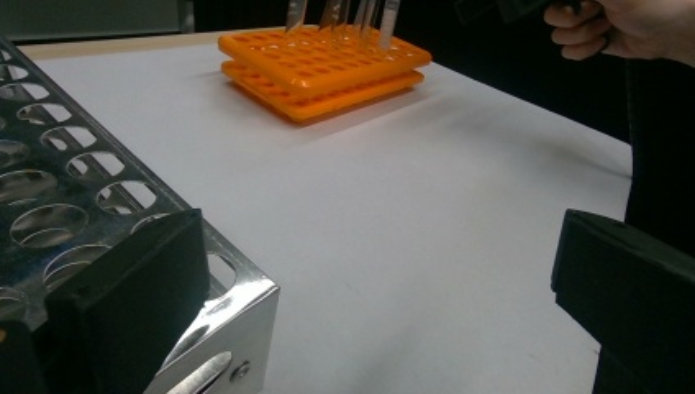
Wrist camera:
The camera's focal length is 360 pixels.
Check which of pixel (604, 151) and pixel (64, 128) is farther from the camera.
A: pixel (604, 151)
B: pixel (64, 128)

A

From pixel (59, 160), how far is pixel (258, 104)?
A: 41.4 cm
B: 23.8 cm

B

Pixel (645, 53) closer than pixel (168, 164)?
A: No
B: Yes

A

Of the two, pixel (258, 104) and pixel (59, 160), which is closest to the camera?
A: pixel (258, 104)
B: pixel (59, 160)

B

